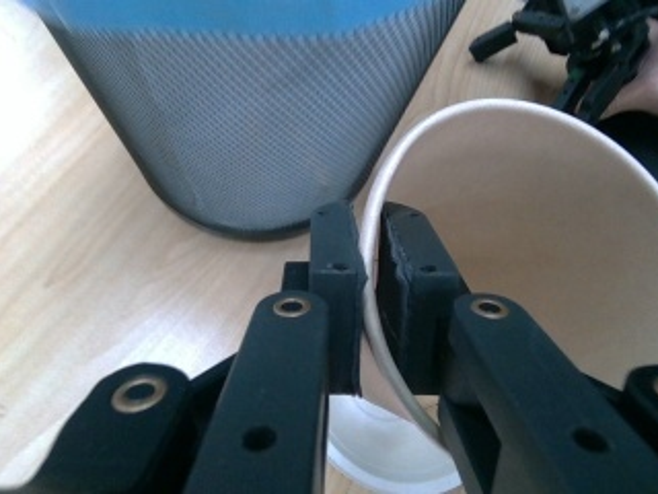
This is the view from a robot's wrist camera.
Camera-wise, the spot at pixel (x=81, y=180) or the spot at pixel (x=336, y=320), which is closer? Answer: Comparing the spot at pixel (x=81, y=180) with the spot at pixel (x=336, y=320), the nearer to the camera is the spot at pixel (x=336, y=320).
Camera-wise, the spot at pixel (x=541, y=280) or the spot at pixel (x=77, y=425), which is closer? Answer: Comparing the spot at pixel (x=541, y=280) with the spot at pixel (x=77, y=425), the nearer to the camera is the spot at pixel (x=77, y=425).
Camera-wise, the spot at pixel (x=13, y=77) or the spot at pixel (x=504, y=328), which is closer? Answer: Comparing the spot at pixel (x=13, y=77) with the spot at pixel (x=504, y=328), the nearer to the camera is the spot at pixel (x=504, y=328).
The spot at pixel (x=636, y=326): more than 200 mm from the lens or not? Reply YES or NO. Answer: NO.
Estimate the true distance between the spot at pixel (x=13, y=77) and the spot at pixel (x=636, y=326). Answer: As the crow flies, the spot at pixel (x=13, y=77) to the spot at pixel (x=636, y=326) is 441 mm.
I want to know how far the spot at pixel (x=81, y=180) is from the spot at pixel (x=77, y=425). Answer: The spot at pixel (x=81, y=180) and the spot at pixel (x=77, y=425) sit about 321 mm from each other.
